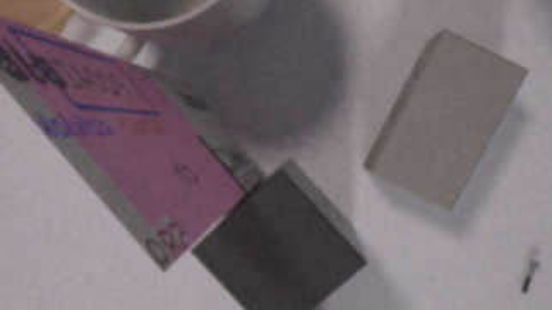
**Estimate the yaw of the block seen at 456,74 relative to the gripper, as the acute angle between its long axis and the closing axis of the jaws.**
63°

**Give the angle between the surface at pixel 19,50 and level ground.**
90°

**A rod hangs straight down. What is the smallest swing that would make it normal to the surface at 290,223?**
0°

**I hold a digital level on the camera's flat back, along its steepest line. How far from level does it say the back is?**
6°

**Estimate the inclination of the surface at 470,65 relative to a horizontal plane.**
0°

